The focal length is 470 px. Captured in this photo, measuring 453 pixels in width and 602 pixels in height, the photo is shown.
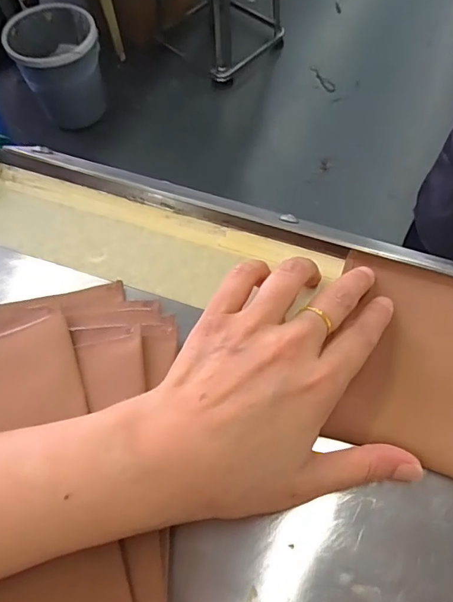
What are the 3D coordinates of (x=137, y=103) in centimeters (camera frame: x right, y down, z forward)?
(-32.4, -71.8, 175.1)

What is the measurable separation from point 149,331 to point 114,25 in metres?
1.846

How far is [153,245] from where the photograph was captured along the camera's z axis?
29.5 cm

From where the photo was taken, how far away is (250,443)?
7.56 inches

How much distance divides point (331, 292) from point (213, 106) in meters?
1.655

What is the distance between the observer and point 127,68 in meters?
1.845

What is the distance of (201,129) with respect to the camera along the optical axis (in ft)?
5.430

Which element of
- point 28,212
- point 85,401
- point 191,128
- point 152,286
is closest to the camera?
point 85,401

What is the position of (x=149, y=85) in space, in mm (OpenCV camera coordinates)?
(-288, -810, 1809)

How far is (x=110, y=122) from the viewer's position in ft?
5.516

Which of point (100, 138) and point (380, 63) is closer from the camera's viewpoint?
point (100, 138)

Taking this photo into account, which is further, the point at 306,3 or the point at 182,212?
the point at 306,3

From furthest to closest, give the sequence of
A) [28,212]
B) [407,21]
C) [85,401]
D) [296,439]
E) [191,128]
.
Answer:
[407,21] → [191,128] → [28,212] → [85,401] → [296,439]

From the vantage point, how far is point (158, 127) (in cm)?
166.8

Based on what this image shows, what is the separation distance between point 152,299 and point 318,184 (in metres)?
1.346

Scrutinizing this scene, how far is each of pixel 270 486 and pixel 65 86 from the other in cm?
158.2

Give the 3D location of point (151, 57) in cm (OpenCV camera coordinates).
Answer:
(-28.8, -93.8, 186.0)

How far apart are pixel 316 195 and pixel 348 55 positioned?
1142 mm

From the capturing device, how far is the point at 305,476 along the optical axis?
0.670 feet

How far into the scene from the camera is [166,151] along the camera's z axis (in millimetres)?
1580

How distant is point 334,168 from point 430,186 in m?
0.804

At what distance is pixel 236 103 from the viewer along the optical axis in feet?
5.617

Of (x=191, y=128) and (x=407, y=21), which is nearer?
(x=191, y=128)
